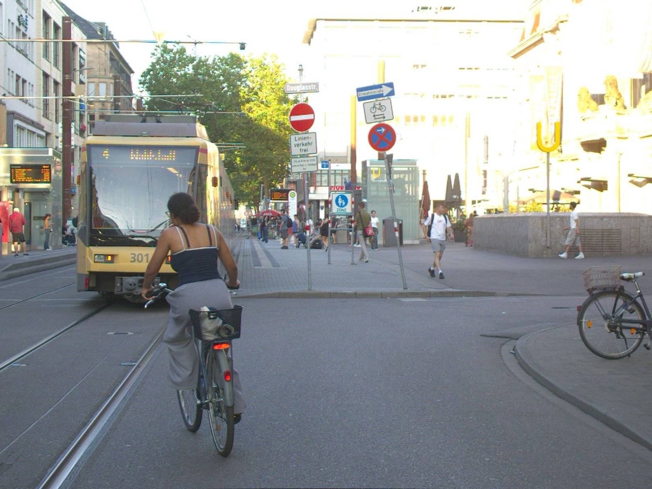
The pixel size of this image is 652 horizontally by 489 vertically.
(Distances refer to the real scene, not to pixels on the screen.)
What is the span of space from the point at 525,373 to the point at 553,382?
4.07ft

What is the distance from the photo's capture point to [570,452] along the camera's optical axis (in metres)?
9.50

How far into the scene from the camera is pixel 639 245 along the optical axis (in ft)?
153

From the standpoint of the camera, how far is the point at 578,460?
9.27m

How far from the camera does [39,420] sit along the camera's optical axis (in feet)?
35.7

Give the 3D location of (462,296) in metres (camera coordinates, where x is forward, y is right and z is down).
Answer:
(27.93, 2.72, 1.02)

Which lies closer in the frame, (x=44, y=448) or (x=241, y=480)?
(x=241, y=480)

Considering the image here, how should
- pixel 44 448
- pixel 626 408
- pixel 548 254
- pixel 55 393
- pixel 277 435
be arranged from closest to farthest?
pixel 44 448
pixel 277 435
pixel 626 408
pixel 55 393
pixel 548 254

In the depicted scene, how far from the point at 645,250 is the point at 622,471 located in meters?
38.7

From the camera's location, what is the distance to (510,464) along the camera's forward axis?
9.01m

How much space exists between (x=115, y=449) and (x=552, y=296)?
65.7 feet

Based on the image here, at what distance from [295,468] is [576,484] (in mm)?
1719

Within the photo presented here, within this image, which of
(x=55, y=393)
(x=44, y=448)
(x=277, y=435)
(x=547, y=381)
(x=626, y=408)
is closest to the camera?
(x=44, y=448)

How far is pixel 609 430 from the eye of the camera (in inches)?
420

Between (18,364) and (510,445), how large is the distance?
281 inches

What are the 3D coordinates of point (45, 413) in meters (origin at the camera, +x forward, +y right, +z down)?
(11.23, -2.26, 1.35)

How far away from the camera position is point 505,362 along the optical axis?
616 inches

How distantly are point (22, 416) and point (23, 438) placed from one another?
1127 millimetres

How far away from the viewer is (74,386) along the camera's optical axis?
42.6 feet

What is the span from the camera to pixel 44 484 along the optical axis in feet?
26.9

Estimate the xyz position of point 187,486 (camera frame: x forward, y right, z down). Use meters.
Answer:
(8.10, -0.80, 1.39)

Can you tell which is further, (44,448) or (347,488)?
(44,448)

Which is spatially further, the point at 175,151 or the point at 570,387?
the point at 175,151
